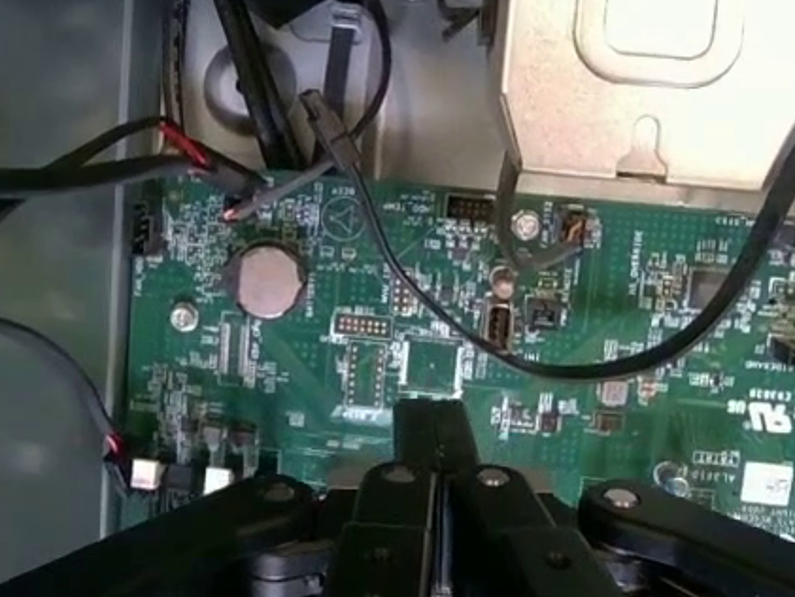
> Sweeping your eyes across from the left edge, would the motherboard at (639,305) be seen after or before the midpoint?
After.
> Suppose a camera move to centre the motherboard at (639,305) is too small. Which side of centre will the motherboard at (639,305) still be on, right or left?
Right.
